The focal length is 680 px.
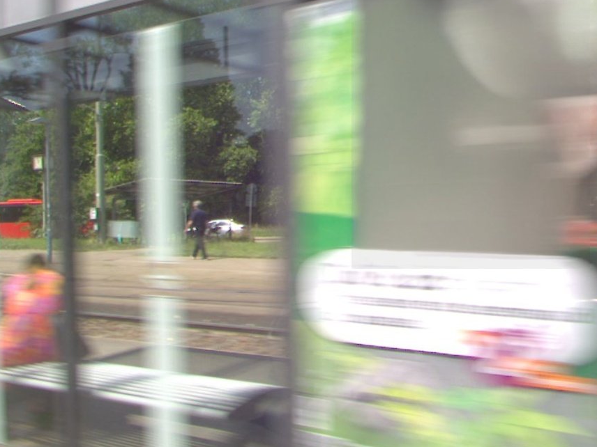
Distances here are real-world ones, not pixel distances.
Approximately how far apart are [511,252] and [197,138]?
2376 inches

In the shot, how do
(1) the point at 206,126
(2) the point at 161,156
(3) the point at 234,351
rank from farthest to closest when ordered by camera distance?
(1) the point at 206,126, (3) the point at 234,351, (2) the point at 161,156

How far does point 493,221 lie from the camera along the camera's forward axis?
7.22 ft

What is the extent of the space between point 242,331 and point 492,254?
723cm

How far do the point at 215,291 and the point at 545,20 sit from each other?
12219mm

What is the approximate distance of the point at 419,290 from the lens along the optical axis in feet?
7.62

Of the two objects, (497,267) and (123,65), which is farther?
(123,65)

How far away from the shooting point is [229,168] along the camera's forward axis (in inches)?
2404

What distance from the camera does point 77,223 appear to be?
352cm

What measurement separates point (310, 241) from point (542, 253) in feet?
2.88

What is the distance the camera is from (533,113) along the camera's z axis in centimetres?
213

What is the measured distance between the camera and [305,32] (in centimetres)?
259

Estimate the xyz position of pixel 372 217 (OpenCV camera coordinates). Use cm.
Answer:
(27, -2, 243)

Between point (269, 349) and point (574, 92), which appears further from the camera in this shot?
point (269, 349)

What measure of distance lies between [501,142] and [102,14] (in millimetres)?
2073

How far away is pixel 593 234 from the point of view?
78.7 inches

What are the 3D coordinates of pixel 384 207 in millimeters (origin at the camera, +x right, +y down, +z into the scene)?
(307, -55, 2395)

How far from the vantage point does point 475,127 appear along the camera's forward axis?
223 centimetres

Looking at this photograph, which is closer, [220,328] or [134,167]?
[220,328]

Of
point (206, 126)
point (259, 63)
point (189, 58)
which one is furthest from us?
point (206, 126)

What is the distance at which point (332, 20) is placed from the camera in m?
2.55

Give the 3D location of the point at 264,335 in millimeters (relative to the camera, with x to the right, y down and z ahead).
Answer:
(-425, 1399, 8970)

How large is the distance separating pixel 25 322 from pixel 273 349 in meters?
4.51
